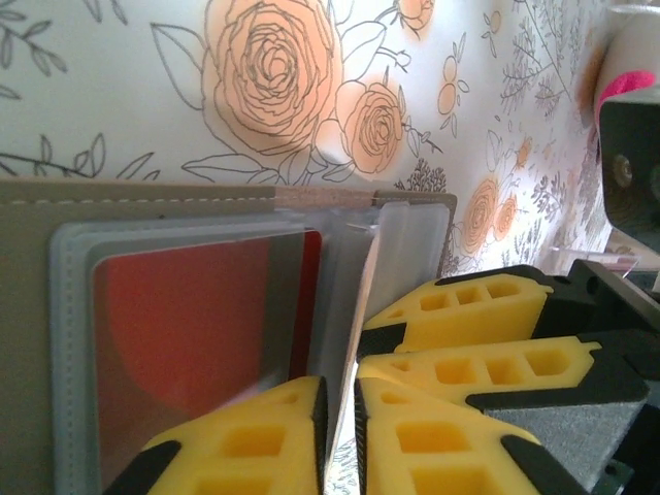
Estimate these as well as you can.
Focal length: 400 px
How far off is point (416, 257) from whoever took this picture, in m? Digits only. 0.160
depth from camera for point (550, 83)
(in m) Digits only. 0.226
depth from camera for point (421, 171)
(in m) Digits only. 0.149
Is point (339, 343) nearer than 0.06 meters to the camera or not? no
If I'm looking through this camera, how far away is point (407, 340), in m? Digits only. 0.137
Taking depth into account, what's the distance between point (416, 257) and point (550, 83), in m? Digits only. 0.149
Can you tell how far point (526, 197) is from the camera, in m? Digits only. 0.257
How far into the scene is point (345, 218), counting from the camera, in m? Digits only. 0.114
